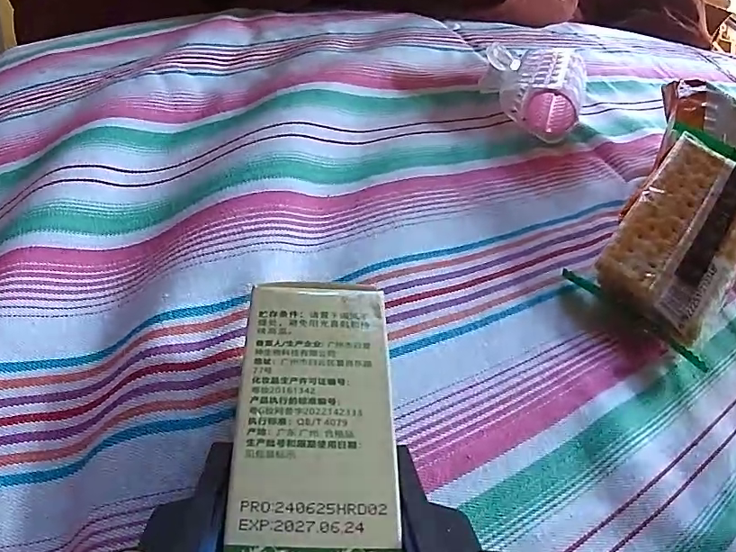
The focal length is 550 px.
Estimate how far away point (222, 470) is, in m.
0.10
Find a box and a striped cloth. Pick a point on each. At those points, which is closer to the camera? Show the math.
Box: at (312, 507), depth ≈ 9.2 cm
Striped cloth: at (62, 222), depth ≈ 16.4 cm
Comparison: 9.2 < 16.4
Closer to the camera: box
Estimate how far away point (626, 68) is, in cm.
34.3
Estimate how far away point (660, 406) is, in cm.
14.9
